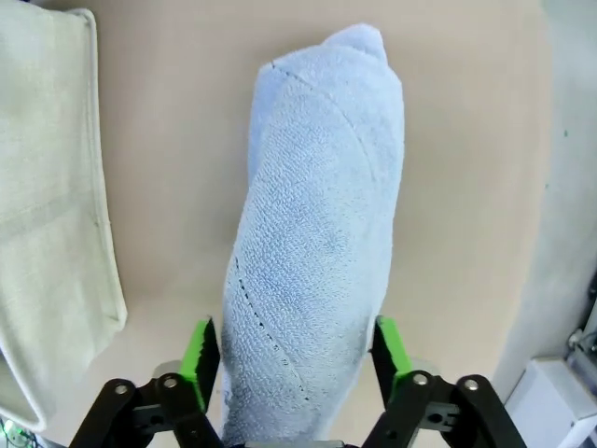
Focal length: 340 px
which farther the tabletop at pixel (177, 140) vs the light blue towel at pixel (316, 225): tabletop
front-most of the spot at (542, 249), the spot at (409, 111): spot at (409, 111)
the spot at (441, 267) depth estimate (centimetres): 24.8
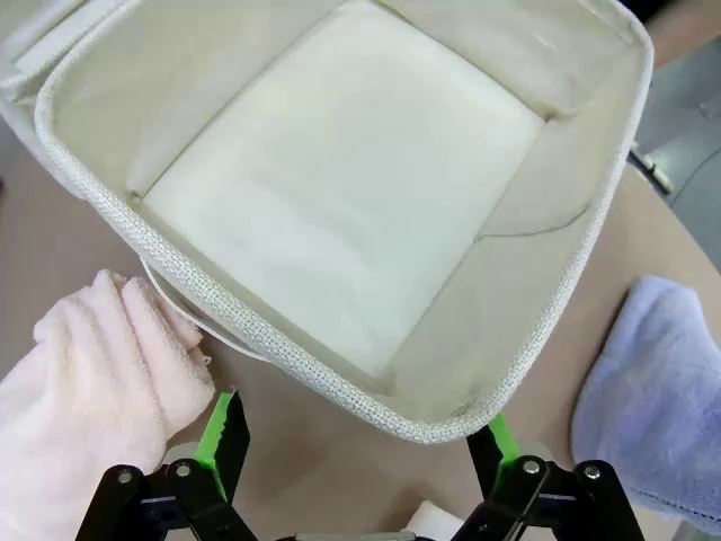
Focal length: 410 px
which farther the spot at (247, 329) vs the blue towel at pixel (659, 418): blue towel at pixel (659, 418)
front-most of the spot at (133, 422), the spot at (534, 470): spot at (534, 470)
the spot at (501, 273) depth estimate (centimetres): 19.9
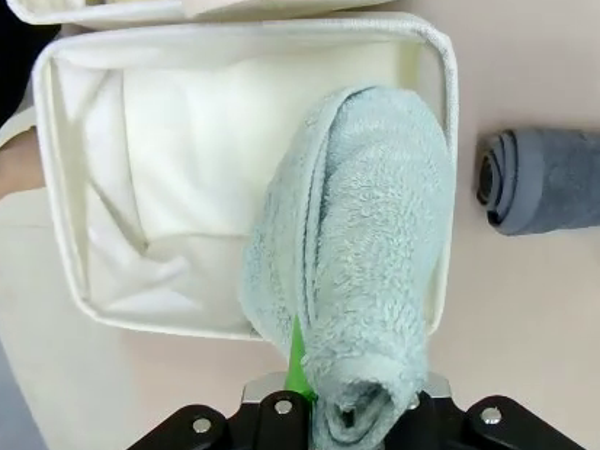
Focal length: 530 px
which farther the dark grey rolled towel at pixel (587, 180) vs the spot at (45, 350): spot at (45, 350)
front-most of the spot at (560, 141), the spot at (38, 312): spot at (560, 141)
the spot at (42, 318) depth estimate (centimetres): 166.6
